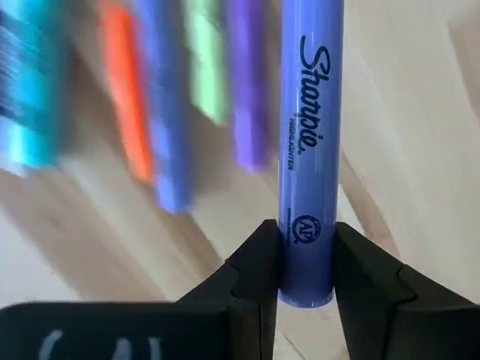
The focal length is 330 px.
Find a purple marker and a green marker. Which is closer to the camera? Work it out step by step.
Purple marker: at (312, 16), depth ≈ 8.1 cm
Green marker: at (205, 29), depth ≈ 15.4 cm
Depths: 8.1 < 15.4
Answer: purple marker
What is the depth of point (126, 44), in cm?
15.7
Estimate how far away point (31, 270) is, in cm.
18.7
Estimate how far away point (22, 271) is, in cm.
18.7
